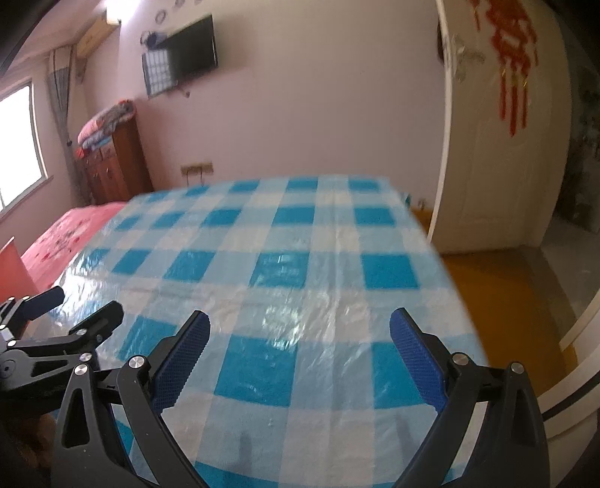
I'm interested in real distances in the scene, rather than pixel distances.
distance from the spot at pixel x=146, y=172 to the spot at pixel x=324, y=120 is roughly 1.708 meters
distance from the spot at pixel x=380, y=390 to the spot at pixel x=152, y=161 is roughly 2.314 meters
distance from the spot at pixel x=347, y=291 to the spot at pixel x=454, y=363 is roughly 0.149 meters
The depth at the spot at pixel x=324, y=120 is 1.197 meters.
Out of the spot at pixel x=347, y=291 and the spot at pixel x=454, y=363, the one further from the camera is the spot at pixel x=347, y=291.
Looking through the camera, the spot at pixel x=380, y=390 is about 0.133 meters away.
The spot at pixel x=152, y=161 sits 1.698 meters from the camera.
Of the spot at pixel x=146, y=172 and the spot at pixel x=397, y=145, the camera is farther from the spot at pixel x=146, y=172.
